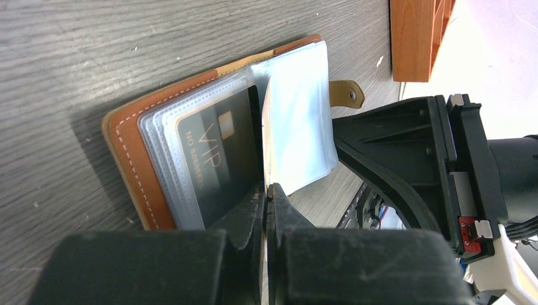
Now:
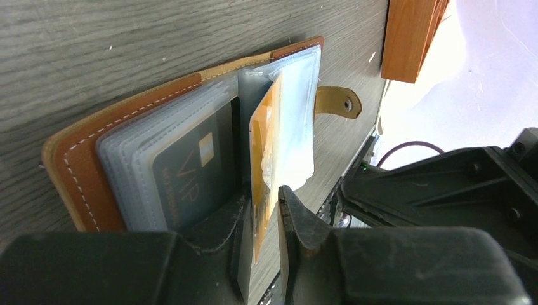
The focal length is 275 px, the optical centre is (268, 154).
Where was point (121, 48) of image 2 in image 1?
[144, 49]
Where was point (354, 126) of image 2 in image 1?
hidden
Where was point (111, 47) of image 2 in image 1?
[136, 48]
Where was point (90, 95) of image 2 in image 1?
[122, 85]
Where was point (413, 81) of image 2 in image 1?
[426, 79]
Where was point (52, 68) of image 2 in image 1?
[94, 63]
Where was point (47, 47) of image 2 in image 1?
[90, 47]
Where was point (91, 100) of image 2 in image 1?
[122, 89]
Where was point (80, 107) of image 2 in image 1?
[114, 94]
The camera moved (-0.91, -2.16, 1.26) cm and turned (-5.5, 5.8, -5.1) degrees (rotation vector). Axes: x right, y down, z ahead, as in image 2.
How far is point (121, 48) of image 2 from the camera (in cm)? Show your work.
Same point in image 1: (144, 49)
Lens distortion: small
Corrected for the turn = (144, 49) rotated by (5.5, -5.8, 5.1) degrees = (114, -2)
Parallax in y = -2 - 48 = -50 px
Pixels from centre = -2 - 154 = -156 px
Depth = (focal length · move down - pixels from centre · move ahead) / parallax = (275 · (-2.16) - (-156) · 1.26) / (-50) = (-594 - (-196.56)) / (-50) = -397.44 / (-50) = 7.9 cm
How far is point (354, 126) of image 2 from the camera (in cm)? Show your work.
Same point in image 1: hidden, so can't triangulate
Depth by eye ≈ 37.1 cm
